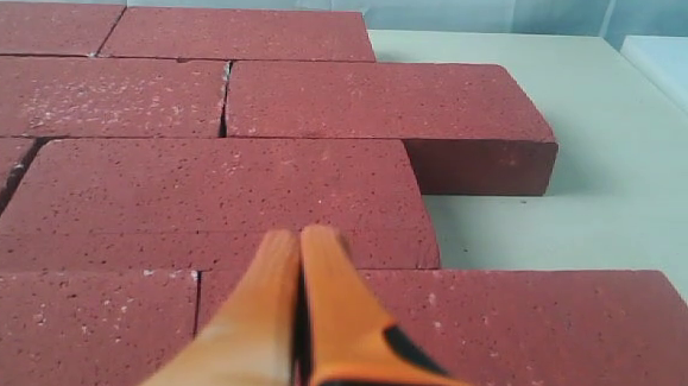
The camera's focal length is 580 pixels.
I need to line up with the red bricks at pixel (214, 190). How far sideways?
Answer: 5.2 cm left, roughly.
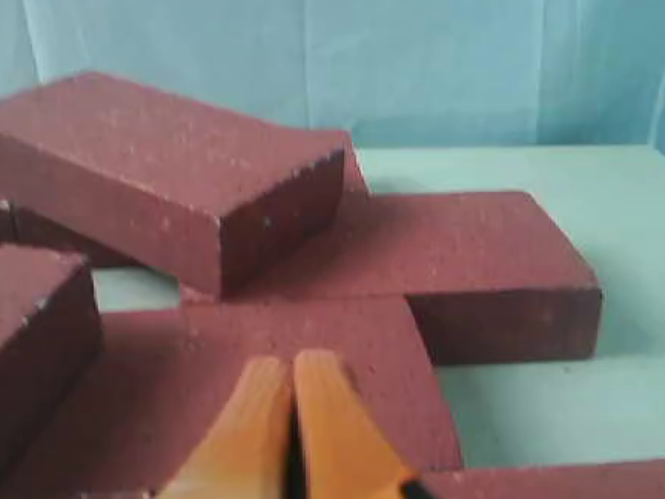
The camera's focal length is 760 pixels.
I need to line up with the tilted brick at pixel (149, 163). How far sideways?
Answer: 8.2 cm left, roughly.
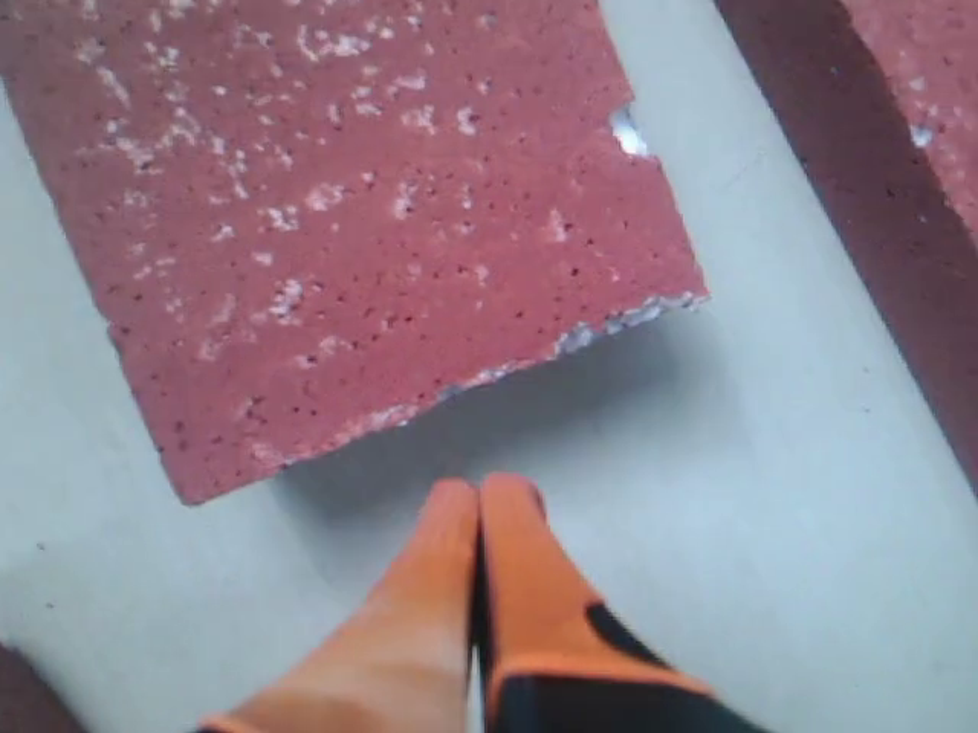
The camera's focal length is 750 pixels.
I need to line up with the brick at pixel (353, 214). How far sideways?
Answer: 2.6 cm left, roughly.
